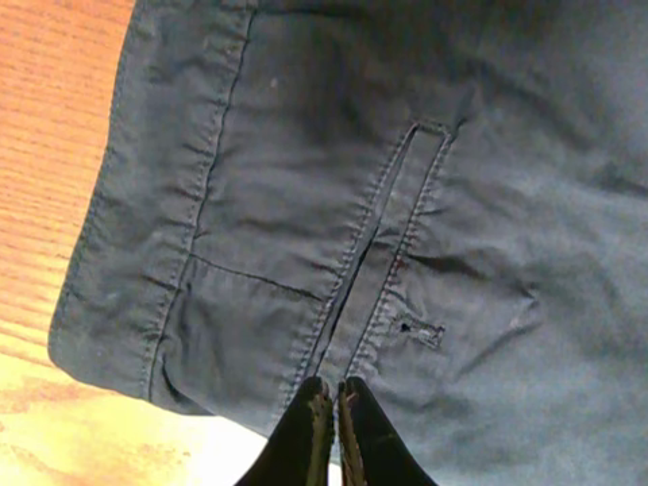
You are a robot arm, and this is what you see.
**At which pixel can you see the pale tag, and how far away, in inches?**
can't see any pale tag

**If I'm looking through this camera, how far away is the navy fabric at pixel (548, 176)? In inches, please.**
roughly 6.0 inches

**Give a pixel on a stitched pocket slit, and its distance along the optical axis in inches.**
(381, 257), 6.3 inches

